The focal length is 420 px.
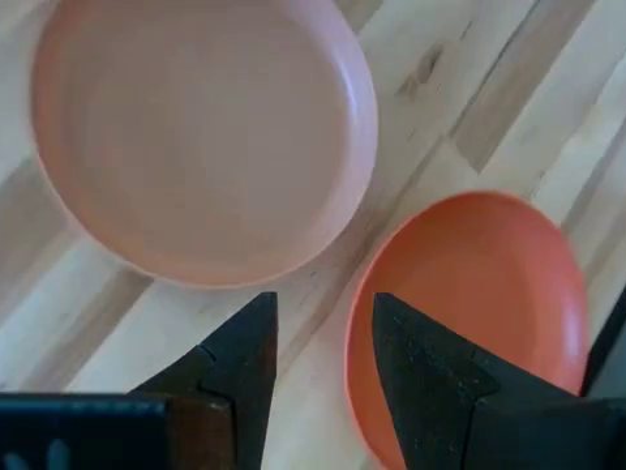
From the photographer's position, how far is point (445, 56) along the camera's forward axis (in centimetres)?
30.5

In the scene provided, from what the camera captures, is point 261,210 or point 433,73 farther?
point 433,73

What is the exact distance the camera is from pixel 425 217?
0.27 metres

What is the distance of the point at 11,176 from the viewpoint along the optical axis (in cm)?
20.2

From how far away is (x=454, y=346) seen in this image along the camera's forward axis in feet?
0.25

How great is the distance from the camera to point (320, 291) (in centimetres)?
26.8

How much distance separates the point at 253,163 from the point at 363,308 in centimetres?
10.9

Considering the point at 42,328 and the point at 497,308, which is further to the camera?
the point at 497,308

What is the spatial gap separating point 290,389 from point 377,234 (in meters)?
0.11

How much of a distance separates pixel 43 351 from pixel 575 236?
15.35 inches

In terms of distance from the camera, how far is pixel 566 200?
354 mm

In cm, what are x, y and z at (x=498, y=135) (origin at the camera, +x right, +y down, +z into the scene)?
(14.0, -7.5, 32.5)

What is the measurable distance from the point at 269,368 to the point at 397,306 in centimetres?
3.2

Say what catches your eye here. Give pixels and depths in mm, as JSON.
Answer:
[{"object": "tan-pink plate", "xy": [205, 136], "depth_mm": 238}]

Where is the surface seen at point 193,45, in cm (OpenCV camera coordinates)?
(-6.7, -10.7, 23.5)

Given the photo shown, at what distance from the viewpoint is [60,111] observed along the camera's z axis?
20.3cm

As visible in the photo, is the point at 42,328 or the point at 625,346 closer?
the point at 42,328

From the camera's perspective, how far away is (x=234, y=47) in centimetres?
24.4
